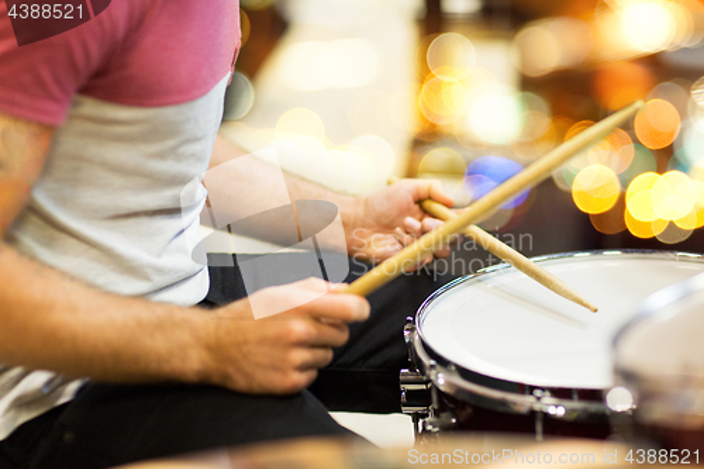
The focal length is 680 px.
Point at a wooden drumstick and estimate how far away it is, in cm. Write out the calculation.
Pixel: (489, 203)
Opposite edges: (342, 290), (641, 102)
Apparent size = sqrt((641 - 342)**2 + (290 - 102)**2) = 353 px
True size ~ 30.0 cm
Distance from the camera = focal length * true size / apparent size = 680 * 30.0 / 353 = 57.8 cm
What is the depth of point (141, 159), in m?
0.626
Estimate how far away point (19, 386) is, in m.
0.604
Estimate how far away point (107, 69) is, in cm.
57.9
